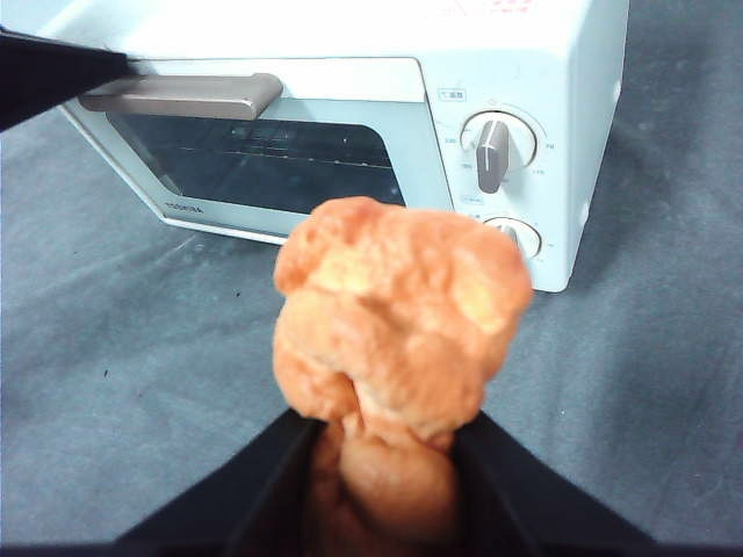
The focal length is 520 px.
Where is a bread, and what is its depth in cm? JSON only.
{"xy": [406, 298], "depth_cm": 9.9}
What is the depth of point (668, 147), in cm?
42.3
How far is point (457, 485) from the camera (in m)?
0.095
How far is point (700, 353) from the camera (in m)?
0.323
